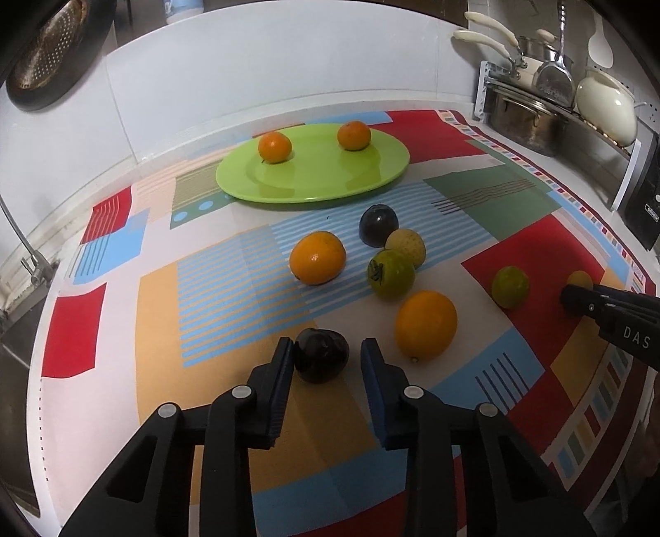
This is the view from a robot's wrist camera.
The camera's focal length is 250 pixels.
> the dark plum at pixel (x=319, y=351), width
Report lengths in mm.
Somewhere near 25mm.
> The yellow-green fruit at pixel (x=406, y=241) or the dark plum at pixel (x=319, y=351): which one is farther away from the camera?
That's the yellow-green fruit.
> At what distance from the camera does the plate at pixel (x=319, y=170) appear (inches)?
I'd say 10in.
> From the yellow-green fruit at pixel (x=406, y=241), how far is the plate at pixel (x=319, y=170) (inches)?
I'd say 6in.
